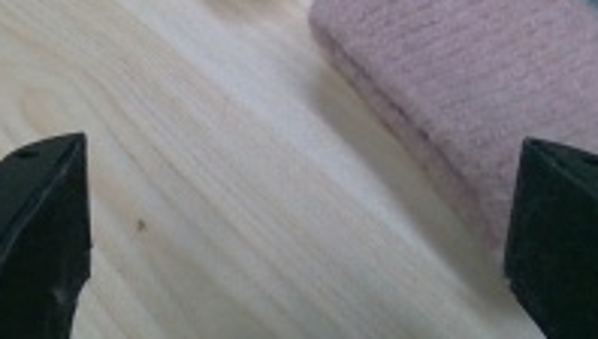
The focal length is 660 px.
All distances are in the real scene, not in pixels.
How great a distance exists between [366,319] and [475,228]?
0.028m

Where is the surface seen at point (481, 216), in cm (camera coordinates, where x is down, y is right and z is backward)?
(0.9, 3.4, -12.8)

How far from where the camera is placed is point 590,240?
83mm

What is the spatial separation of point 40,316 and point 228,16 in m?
0.112

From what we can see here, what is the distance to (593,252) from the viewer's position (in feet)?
0.271

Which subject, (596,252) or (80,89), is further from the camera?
(80,89)

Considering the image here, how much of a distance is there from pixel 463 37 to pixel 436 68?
11mm

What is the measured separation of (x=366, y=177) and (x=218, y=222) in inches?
1.33

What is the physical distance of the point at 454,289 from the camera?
13.5 centimetres

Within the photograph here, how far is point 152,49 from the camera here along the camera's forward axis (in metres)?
0.164

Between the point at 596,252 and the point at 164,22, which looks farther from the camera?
the point at 164,22

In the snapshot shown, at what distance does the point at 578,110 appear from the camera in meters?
0.133

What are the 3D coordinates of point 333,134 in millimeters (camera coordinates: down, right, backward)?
(-8, 8, -152)

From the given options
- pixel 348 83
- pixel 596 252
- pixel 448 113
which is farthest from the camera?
pixel 348 83

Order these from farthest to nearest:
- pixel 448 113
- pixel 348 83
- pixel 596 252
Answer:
1. pixel 348 83
2. pixel 448 113
3. pixel 596 252

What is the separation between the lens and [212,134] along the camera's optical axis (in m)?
0.153

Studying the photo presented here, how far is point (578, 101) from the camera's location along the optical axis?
134 mm

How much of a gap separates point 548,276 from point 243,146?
7.7cm

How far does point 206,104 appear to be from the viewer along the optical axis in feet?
0.513

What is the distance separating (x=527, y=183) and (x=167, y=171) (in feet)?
0.266

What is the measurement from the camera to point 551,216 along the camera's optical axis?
0.297ft

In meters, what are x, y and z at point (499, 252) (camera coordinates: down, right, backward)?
(0.015, 0.037, -0.129)
